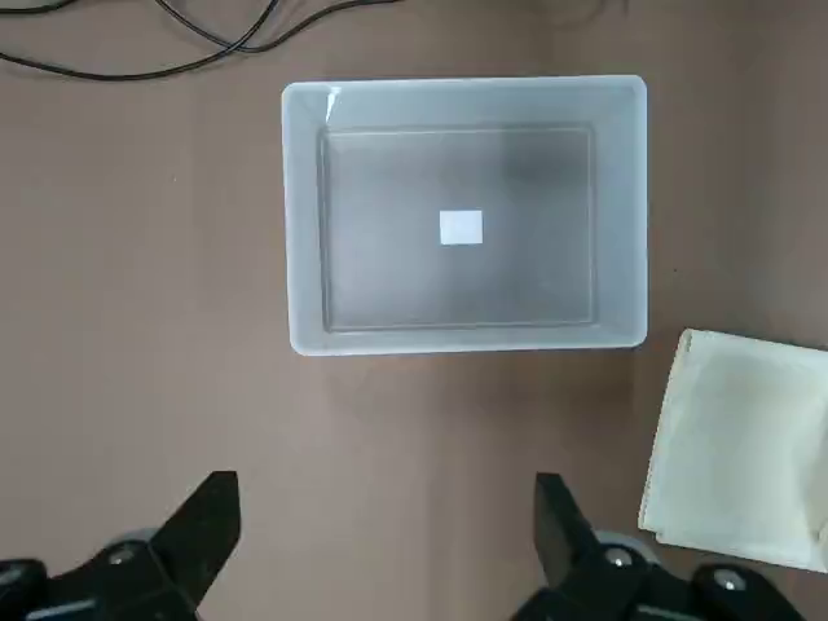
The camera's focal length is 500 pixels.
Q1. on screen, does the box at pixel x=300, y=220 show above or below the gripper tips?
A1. In the picture, the box at pixel x=300, y=220 is above the gripper tips.

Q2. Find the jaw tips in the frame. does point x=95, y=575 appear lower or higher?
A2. Point x=95, y=575 is lower in the frame.

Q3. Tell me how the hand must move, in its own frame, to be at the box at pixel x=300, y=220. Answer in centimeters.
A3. Move the gripper 10.6cm to the left, 10.1cm up and 32.9cm forward.

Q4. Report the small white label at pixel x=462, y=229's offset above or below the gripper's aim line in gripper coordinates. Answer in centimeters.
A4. You'd move 9.6cm up.

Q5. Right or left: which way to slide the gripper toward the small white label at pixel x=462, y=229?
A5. Right!

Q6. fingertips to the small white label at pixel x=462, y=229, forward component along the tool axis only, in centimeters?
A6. 40.9cm from the fingertips.

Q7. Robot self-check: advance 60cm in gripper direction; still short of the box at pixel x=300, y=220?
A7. Nope

